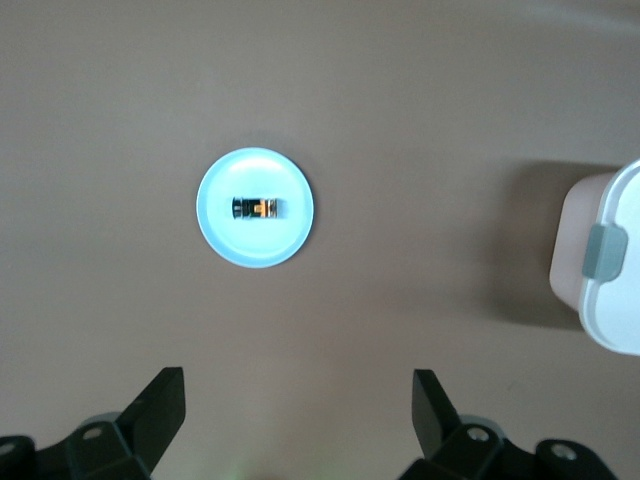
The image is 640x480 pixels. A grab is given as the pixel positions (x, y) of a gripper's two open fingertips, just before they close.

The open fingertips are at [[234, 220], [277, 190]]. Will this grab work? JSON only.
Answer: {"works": true}

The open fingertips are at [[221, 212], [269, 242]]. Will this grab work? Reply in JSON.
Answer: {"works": false, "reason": "slips"}

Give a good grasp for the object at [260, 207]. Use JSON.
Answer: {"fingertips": [[256, 191], [257, 222]]}

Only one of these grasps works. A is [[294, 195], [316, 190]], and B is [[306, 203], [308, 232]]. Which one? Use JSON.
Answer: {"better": "A", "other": "too_narrow"}

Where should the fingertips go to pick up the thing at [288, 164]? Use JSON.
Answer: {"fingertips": [[235, 145], [244, 171]]}

